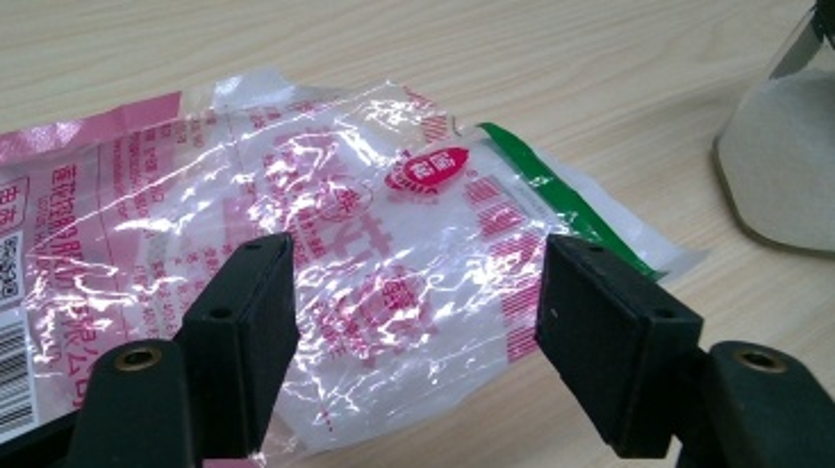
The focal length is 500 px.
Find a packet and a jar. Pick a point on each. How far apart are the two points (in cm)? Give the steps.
Packet: pixel (80, 221), depth ≈ 14.7 cm
Jar: pixel (792, 137), depth ≈ 17.6 cm
Gap across the image ≈ 24.0 cm
Depth gap = 17.6 - 14.7 = 2.9 cm
Straight-line distance = sqrt(gap across the image^2 + depth gap^2) = sqrt(24.0^2 + 2.9^2) = 24.2 cm
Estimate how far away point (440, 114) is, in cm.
18.1
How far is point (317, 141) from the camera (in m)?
0.168
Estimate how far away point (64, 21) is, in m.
0.264
